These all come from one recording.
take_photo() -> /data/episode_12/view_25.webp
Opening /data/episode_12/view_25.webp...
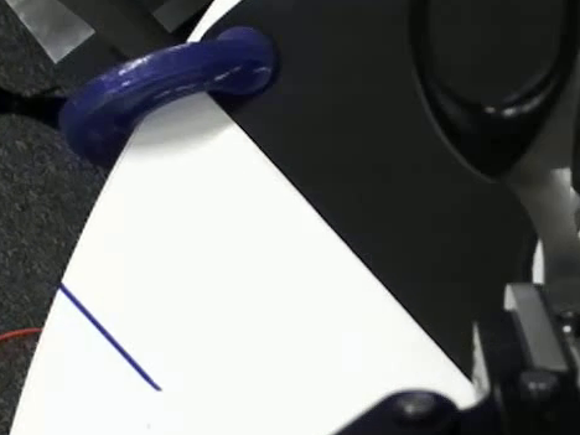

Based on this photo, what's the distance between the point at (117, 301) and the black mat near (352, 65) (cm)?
14.8 centimetres.
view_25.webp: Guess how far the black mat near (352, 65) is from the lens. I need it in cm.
37.9 centimetres.
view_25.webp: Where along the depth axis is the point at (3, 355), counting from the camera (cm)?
115.8 centimetres.
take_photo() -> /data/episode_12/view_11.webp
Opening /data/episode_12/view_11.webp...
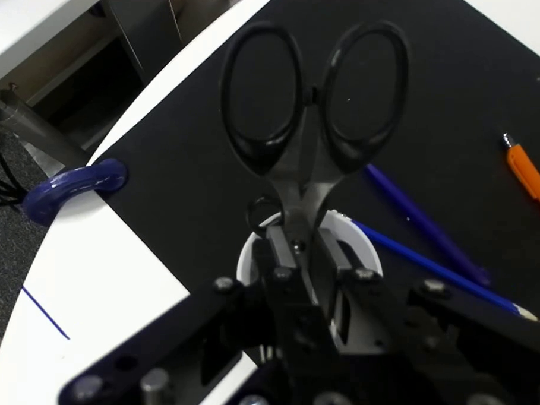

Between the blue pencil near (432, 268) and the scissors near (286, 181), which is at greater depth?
The blue pencil.
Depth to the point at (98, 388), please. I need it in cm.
7.8 centimetres.
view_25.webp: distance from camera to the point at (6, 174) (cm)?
117.8 centimetres.
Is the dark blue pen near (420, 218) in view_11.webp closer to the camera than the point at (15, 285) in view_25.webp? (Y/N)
Y.
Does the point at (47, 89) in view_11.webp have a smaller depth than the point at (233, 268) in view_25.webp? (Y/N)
N.
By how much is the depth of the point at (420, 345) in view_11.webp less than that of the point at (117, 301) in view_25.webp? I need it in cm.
29.5 centimetres.
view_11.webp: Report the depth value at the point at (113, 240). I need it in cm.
35.1 centimetres.
